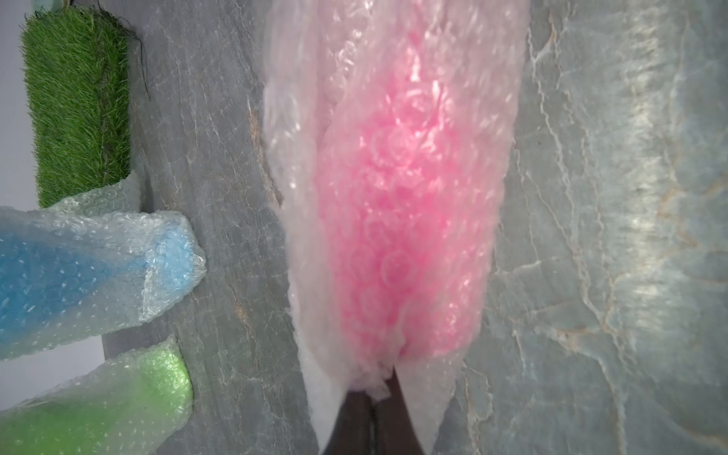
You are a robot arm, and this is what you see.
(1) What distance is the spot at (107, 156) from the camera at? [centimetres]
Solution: The camera is 30.5 cm from the spot at (107, 156).
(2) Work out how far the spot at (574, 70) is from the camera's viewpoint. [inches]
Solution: 4.8 in, roughly.
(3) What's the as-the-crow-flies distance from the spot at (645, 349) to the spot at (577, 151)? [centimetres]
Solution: Approximately 9.3 cm.
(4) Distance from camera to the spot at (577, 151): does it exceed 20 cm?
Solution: Nope.
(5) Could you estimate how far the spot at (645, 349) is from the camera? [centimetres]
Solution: It's 12.0 cm away.
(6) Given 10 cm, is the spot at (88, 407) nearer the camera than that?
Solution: Nope.
